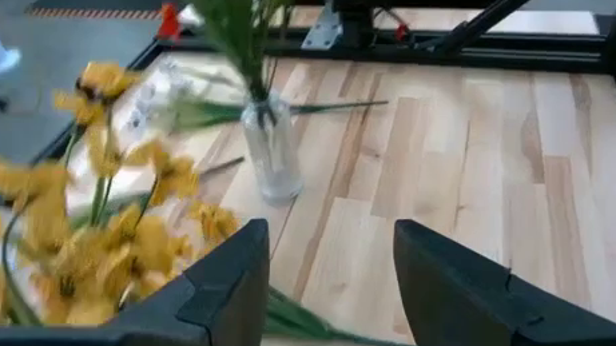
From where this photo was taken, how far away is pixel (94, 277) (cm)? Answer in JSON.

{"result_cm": 17}

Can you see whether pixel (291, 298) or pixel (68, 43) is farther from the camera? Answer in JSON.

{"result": "pixel (68, 43)"}

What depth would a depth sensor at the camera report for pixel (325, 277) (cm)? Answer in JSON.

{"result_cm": 43}

